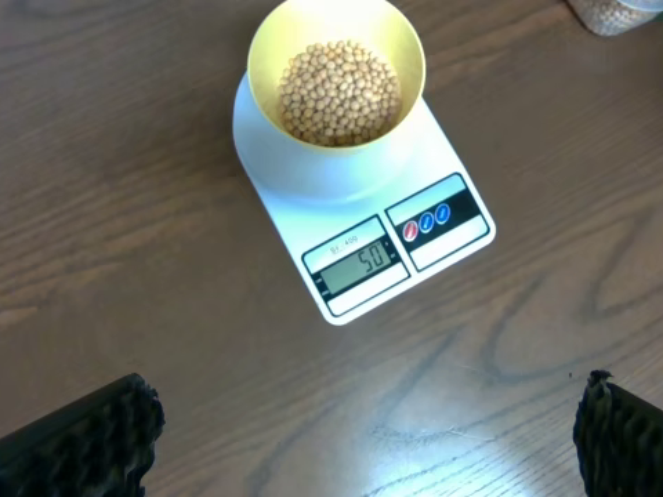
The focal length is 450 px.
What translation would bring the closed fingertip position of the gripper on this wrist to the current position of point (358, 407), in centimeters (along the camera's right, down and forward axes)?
(1.3, 8.8, 24.7)

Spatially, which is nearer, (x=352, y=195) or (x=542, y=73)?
(x=352, y=195)

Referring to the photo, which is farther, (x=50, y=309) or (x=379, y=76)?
(x=50, y=309)

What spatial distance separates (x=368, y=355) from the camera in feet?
1.14

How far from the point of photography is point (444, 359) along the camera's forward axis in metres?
0.34

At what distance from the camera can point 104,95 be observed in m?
0.40

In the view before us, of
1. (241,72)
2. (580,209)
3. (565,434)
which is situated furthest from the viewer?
(241,72)

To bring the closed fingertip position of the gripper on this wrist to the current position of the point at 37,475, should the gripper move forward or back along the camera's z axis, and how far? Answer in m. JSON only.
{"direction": "back", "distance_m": 0.025}

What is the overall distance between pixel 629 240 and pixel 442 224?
0.526 ft

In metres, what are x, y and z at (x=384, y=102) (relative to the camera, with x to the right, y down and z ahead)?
(0.040, -0.108, 0.330)

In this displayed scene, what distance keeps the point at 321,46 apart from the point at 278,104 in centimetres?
5.8

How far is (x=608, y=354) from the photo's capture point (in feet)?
1.10

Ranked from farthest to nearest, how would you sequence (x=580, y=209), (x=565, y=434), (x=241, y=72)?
1. (x=241, y=72)
2. (x=580, y=209)
3. (x=565, y=434)

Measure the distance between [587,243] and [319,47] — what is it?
265mm

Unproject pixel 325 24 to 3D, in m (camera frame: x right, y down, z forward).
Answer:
(-0.004, -0.166, 0.331)

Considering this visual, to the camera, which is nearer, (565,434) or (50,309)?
(565,434)

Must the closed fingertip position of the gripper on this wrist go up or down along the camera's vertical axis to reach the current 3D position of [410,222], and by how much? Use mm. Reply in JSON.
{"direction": "up", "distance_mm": 54}

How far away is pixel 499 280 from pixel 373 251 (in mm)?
105

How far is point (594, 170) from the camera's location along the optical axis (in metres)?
0.36

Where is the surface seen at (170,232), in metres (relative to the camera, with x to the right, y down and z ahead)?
(-0.128, -0.013, 0.374)

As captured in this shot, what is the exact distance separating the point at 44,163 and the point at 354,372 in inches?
12.06

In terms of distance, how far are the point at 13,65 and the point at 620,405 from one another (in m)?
0.50

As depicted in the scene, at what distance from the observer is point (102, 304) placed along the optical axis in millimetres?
368

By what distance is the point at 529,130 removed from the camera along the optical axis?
1.212 feet

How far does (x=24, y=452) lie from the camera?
2.65 inches

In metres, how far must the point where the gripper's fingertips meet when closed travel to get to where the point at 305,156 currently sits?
0.25

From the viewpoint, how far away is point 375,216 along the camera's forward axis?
1.129 ft
